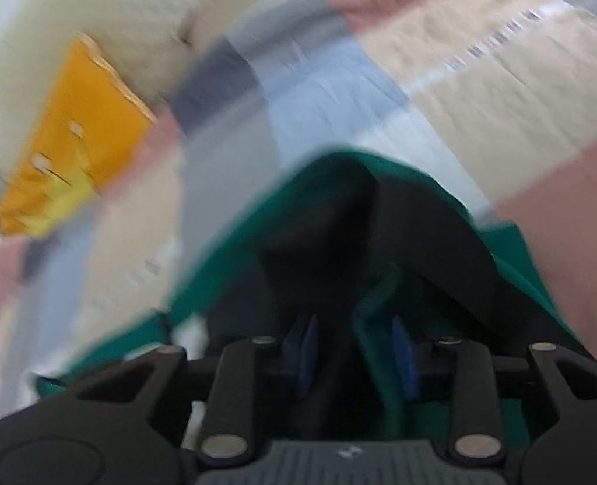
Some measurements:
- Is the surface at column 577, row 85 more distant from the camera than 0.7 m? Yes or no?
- no
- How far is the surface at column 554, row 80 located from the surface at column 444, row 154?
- approx. 0.134 m
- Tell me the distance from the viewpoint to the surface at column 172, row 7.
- approx. 0.904 m
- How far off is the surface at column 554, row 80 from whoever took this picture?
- approx. 0.332 m
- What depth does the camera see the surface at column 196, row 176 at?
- approx. 0.618 m
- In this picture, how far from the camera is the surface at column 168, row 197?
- approx. 0.635 m
